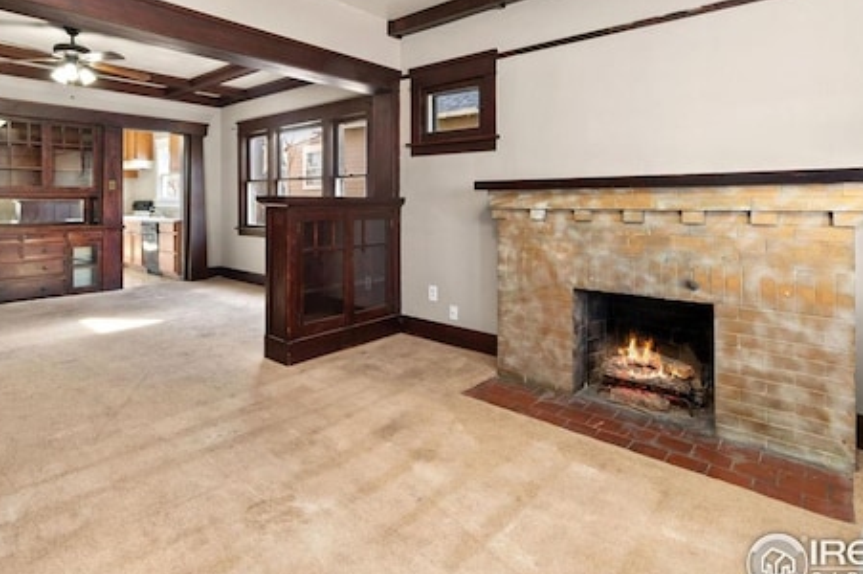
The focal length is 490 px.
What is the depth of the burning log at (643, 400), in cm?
293.4
